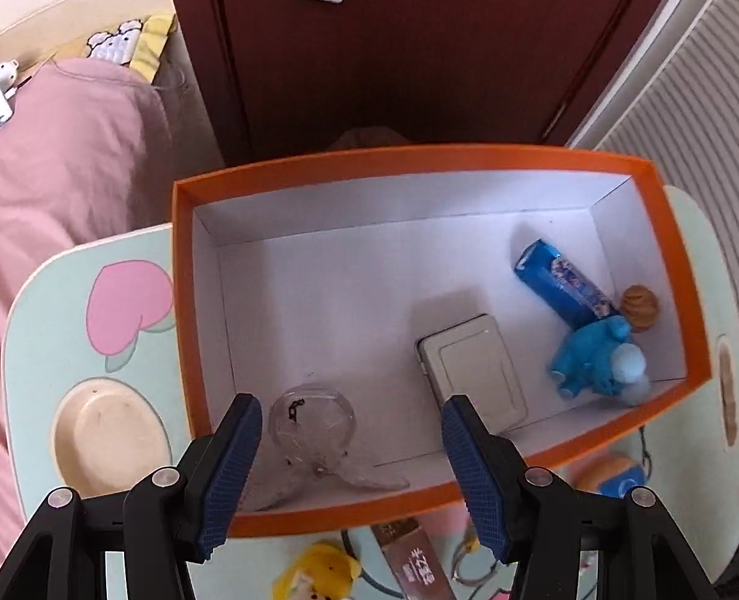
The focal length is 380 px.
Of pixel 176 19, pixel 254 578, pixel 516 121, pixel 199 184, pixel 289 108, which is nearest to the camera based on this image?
pixel 199 184

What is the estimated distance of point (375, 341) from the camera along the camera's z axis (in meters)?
0.18

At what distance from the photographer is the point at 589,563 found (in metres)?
0.17

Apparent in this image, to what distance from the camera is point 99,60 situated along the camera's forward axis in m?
0.34

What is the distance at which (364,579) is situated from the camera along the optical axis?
15.5 centimetres

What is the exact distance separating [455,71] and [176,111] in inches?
19.47

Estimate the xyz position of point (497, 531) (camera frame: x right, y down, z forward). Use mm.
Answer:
(28, 48, 66)

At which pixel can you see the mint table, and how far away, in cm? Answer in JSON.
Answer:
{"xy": [37, 325], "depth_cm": 16.1}

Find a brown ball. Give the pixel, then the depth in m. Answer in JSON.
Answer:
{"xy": [640, 308], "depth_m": 0.169}

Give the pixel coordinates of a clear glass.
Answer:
(312, 424)

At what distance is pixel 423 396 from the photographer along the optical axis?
0.18 metres

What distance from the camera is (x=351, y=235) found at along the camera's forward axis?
0.638 feet

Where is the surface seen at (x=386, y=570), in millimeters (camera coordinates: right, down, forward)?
(11, 136, 158)

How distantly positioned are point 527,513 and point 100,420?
210 millimetres

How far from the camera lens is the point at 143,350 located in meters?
0.17

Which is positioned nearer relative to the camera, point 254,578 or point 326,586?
point 326,586

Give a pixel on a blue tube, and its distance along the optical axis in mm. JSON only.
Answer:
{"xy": [562, 285], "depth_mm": 181}

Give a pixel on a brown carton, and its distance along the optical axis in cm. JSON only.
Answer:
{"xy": [420, 569], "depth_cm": 12.5}

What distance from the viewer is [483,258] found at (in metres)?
0.20

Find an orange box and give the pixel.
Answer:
(685,288)

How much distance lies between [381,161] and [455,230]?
0.08 metres

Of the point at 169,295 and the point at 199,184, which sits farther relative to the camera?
the point at 169,295

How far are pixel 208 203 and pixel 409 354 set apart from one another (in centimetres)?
11.5
